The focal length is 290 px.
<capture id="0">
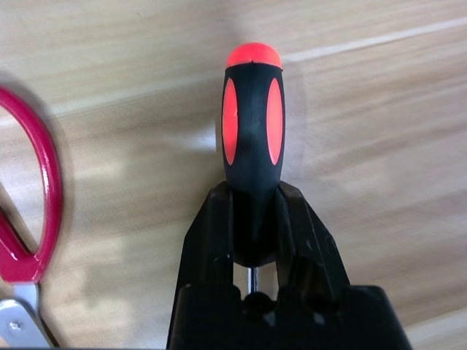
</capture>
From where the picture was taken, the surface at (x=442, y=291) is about 13 cm away.
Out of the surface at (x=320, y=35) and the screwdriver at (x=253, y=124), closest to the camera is the screwdriver at (x=253, y=124).
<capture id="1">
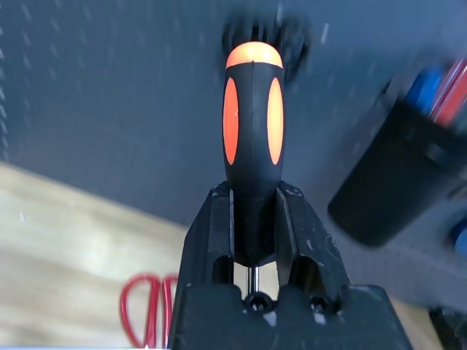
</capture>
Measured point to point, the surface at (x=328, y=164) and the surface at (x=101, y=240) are 29 cm apart.
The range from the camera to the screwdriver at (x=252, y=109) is 11 cm.
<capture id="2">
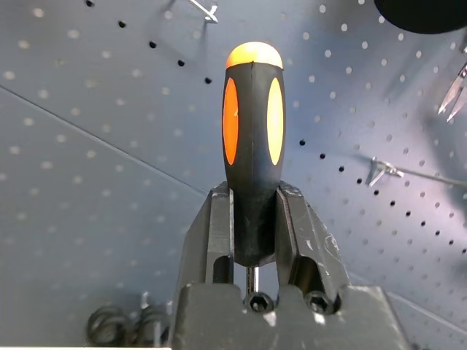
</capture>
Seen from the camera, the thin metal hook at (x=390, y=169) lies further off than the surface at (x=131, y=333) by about 4 cm.
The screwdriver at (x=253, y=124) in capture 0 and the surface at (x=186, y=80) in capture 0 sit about 5 cm from each other.
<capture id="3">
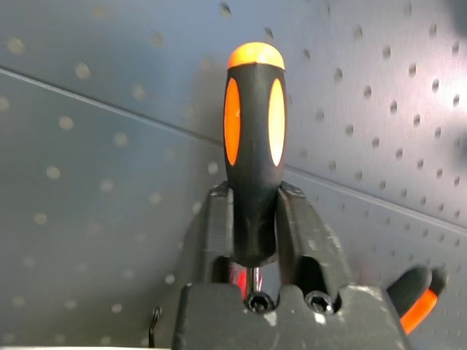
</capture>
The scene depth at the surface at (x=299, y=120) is 17 cm.
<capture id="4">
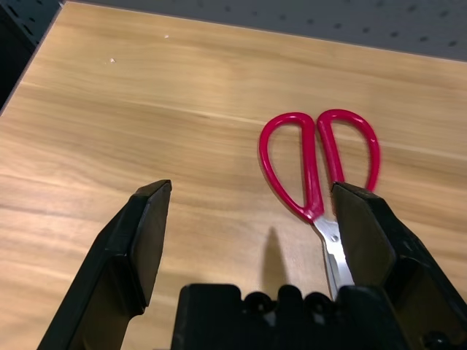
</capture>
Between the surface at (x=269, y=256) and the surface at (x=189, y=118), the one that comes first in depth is the surface at (x=269, y=256).
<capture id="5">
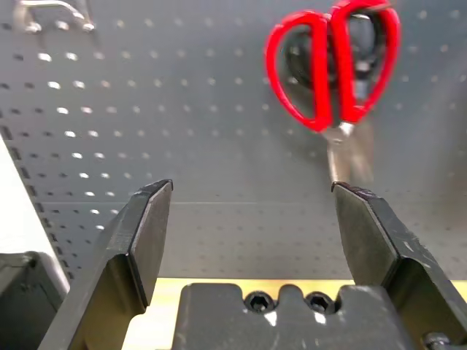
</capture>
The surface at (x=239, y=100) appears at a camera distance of 26 cm.
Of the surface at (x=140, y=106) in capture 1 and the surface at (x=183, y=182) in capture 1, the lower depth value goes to the surface at (x=140, y=106) in capture 1.
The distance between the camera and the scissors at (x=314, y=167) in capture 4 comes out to 20 cm.
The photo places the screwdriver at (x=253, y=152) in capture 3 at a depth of 11 cm.
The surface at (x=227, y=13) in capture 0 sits 13 cm from the camera.
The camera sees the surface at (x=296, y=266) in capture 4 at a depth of 18 cm.
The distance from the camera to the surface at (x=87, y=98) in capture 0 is 12 cm.
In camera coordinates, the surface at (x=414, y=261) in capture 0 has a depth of 13 cm.
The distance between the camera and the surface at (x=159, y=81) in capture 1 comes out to 28 cm.
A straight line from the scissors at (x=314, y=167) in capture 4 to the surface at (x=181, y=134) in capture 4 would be 10 cm long.
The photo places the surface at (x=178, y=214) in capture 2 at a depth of 25 cm.
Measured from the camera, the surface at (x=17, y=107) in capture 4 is 23 cm away.
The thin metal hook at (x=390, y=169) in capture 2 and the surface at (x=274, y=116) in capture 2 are 22 cm apart.
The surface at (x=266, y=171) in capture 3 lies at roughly 11 cm from the camera.
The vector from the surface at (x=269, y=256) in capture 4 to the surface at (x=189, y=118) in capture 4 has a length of 12 cm.
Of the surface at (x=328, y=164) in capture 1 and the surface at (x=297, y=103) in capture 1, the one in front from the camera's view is the surface at (x=297, y=103) in capture 1.
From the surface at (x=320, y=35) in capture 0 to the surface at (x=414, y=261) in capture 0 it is 11 cm.
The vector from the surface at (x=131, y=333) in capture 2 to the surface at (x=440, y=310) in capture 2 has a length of 36 cm.
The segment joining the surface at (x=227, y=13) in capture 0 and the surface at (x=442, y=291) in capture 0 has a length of 16 cm.
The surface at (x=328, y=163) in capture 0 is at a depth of 13 cm.
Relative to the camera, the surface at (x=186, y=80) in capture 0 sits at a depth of 13 cm.
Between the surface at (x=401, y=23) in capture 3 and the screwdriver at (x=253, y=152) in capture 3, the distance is 14 cm.
